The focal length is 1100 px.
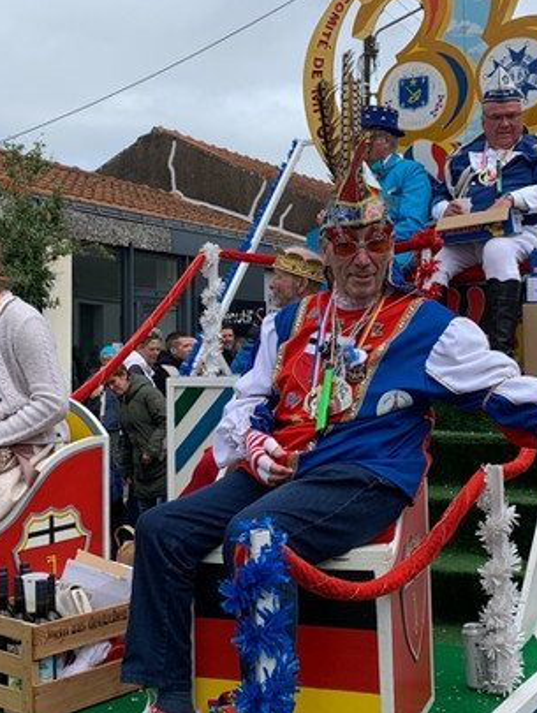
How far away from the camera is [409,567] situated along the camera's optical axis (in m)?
2.93

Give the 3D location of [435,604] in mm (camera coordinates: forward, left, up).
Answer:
(4519, -676, -1002)

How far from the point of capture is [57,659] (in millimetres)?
3501

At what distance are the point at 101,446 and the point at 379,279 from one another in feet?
5.26

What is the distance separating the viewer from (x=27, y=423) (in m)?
3.83

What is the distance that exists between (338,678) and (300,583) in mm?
385

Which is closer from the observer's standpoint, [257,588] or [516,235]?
[257,588]

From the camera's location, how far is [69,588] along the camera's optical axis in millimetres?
3706

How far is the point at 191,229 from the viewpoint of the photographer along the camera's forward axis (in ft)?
66.7

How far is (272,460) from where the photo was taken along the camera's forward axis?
3.23 meters

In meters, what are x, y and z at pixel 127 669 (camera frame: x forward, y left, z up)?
(3.07, 0.39, -0.86)

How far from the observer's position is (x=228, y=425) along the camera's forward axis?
3454 millimetres

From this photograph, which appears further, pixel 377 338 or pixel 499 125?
pixel 499 125

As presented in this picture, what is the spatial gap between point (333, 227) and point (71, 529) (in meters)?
1.71

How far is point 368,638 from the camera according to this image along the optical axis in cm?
293

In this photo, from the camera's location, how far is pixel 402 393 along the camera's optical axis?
318cm

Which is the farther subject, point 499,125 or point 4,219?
point 4,219

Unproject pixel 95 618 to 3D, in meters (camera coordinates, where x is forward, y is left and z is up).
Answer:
(3.57, 0.56, -0.84)

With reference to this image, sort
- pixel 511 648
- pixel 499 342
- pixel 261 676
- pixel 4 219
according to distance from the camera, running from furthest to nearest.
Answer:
pixel 4 219, pixel 499 342, pixel 511 648, pixel 261 676

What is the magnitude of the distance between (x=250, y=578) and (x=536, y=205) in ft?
11.8

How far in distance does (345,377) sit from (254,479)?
16.2 inches

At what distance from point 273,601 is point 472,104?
4532 mm

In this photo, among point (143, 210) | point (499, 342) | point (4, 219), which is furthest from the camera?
point (143, 210)
